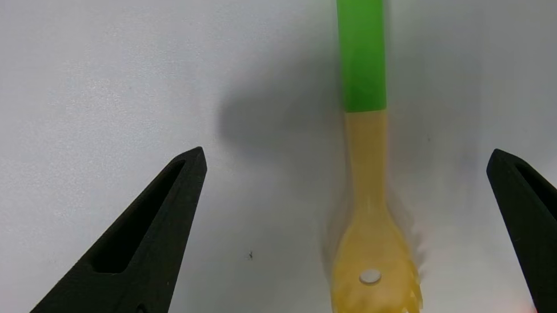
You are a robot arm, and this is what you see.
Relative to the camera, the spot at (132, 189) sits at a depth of 156 mm.
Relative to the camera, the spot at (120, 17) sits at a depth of 136 mm.
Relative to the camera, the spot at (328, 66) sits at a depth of 135 mm.
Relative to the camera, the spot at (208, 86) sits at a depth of 141 mm.
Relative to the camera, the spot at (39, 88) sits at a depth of 146 mm.
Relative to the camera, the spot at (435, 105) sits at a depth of 137 mm.
